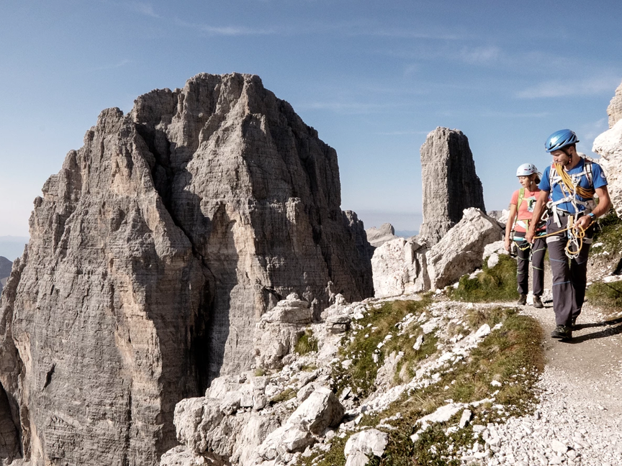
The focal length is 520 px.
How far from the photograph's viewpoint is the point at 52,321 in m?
39.5

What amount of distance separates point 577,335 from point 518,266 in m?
2.52

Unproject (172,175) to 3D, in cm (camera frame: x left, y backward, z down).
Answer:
(1110, -4197, -466)

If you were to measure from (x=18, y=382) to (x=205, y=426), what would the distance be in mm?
41098

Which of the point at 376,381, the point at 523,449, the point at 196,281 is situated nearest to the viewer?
the point at 523,449

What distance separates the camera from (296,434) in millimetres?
7428

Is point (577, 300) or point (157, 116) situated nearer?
point (577, 300)

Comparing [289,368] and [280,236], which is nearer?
[289,368]

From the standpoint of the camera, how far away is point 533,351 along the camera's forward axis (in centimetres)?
794

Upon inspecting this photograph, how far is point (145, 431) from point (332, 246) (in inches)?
749

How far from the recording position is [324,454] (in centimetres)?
698

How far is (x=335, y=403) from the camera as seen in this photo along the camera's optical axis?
8071 mm

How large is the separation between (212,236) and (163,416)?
515 inches

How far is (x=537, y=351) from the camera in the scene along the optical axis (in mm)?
7939

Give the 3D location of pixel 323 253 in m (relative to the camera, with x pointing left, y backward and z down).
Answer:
(-1.02, -41.14, 1.62)

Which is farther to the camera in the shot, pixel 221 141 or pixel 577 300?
pixel 221 141

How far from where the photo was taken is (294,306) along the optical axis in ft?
54.2

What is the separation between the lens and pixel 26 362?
42574 mm

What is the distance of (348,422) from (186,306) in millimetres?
31970

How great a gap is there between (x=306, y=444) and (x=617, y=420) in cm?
398

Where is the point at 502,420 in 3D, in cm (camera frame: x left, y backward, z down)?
(-232, -620, 227)

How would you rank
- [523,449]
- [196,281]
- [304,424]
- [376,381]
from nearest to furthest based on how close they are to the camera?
[523,449] < [304,424] < [376,381] < [196,281]

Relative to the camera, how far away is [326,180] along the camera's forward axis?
46759 millimetres
